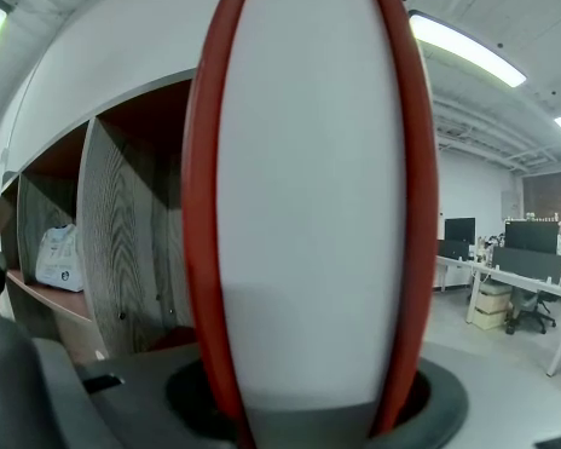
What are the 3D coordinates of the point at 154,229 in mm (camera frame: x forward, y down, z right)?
(241, 5, -180)

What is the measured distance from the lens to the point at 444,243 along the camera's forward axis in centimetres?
197.8

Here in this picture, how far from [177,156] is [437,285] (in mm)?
3706

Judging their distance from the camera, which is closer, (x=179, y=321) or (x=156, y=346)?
(x=156, y=346)

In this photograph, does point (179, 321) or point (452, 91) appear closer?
point (179, 321)

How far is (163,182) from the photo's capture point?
0.256m

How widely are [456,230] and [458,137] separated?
1.765m

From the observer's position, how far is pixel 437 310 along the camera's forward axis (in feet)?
5.979

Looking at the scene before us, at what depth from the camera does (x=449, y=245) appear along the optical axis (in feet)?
6.135

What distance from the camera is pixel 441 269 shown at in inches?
92.23

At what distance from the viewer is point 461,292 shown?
2.167m

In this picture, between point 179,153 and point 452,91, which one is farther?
point 452,91

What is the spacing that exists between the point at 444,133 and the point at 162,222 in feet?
12.565

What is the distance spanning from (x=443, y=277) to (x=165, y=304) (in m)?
3.712

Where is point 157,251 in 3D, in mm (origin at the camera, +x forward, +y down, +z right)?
(246, 36, -180)

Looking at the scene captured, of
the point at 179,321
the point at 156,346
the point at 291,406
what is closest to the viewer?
the point at 291,406

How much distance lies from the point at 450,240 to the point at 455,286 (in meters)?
1.277

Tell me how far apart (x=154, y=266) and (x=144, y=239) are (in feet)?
0.140

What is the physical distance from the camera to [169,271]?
0.265 meters

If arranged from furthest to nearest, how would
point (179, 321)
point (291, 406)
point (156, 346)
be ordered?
point (179, 321) > point (156, 346) > point (291, 406)

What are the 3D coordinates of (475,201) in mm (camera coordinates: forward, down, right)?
(2274, -507, 3606)

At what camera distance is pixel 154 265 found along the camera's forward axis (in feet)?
0.777

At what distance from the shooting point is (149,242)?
9.09 inches
